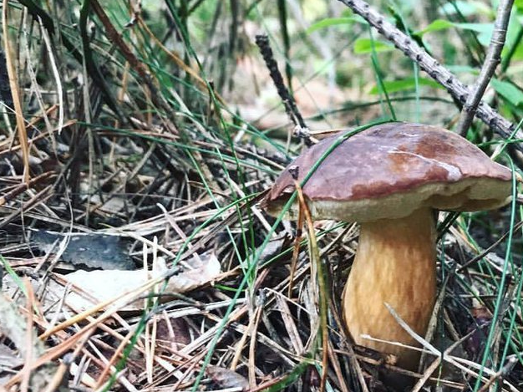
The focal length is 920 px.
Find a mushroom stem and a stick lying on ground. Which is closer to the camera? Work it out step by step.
Mushroom stem: at (393, 284), depth ≈ 32.2 cm
Stick lying on ground: at (459, 95), depth ≈ 36.1 cm
Compare the depths: 32.2 < 36.1
Closer to the camera: mushroom stem
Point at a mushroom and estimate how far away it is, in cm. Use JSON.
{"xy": [390, 218], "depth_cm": 31.9}
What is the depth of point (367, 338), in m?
0.324
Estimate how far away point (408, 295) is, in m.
0.323
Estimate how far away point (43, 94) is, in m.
0.410
